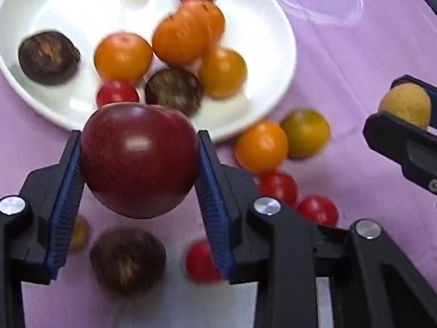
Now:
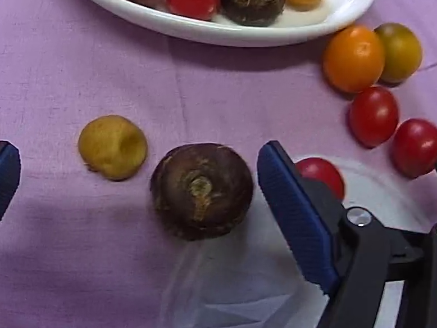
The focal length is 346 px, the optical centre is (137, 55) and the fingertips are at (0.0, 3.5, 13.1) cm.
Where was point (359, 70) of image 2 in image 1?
[264, 159]
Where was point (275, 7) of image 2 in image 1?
[193, 107]
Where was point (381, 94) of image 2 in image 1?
[281, 178]
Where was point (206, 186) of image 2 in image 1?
[128, 261]
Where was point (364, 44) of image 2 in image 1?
[268, 139]
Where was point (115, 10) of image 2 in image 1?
[57, 123]
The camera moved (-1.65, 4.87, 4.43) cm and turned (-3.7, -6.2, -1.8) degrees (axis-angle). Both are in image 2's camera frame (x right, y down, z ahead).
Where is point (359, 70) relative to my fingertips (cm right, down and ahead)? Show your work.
Same point in image 1: (264, 159)
Lens distortion: too large to triangulate
Depth ≈ 15.4 cm
Right of the camera ≈ 11.6 cm
Down from the camera ≈ 0.7 cm
From the fingertips = (right, down, depth) - fingertips = (11.6, 0.7, 15.4) - (0.0, 3.5, 13.1) = (11.6, -2.8, 2.3) cm
Would closing now pinch that exact spot? no
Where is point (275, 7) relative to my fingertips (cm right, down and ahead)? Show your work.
Same point in image 1: (193, 107)
Lens distortion: significant, but it mostly cancels in the depth
With the camera's turn undone = (193, 107) rotated by (3.7, 6.2, 1.8) degrees = (230, 88)
Shift in y = 88 - 7 = 81 px
Pixels from centre = 88 - 55 = 33 px
Depth = (focal length · move down - pixels from centre · move ahead) / shift = (346 · 4.87 - 33 · 4.43) / 81 = (1685.02 - 146.19) / 81 = 1538.83 / 81 = 19.0 cm
Right of the camera ≈ 8.1 cm
Down from the camera ≈ -2.8 cm
From the fingertips = (right, down, depth) - fingertips = (8.1, -2.8, 19.0) - (0.0, 3.5, 13.1) = (8.1, -6.3, 5.9) cm
Would closing now pinch that exact spot? no
